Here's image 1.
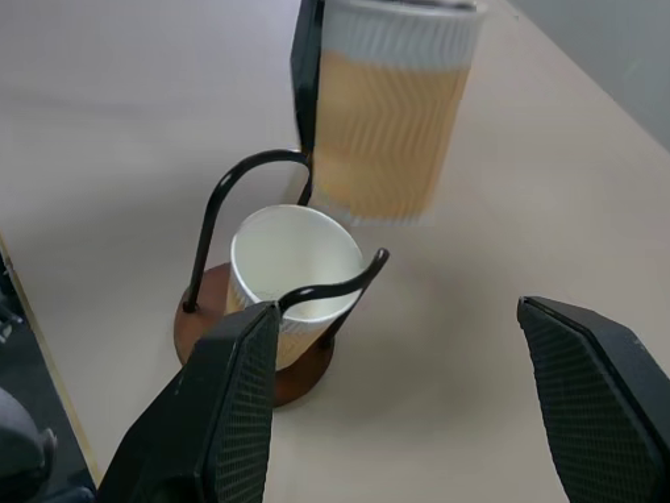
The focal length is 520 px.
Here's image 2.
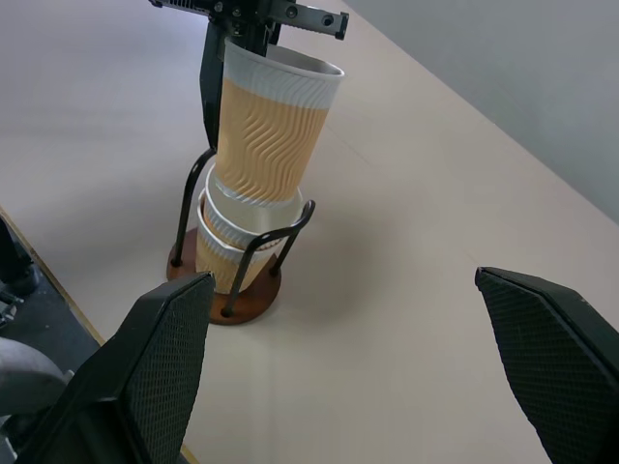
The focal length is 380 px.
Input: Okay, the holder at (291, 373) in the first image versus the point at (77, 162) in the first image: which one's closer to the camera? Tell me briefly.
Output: the holder at (291, 373) in the first image
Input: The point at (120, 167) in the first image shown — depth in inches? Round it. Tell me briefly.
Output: Roughly 15 in from the viewpoint.
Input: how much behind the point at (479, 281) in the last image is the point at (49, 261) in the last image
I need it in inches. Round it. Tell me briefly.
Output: Approximately 8 in.
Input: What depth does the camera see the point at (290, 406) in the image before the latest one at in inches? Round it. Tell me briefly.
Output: Roughly 13 in.
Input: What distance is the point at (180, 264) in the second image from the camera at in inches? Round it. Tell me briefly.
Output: Roughly 13 in from the viewpoint.
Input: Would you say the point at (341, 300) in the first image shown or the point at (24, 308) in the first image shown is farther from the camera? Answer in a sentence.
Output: The point at (24, 308) in the first image shown is the farther one.
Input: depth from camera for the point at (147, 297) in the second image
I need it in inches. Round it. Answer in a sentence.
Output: It's about 3 in away.
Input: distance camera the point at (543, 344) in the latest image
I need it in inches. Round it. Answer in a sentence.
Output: It's about 3 in away.
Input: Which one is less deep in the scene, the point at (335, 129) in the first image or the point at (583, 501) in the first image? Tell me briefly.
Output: Closer: the point at (583, 501) in the first image
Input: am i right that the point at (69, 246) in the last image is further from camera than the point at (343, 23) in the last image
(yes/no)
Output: yes
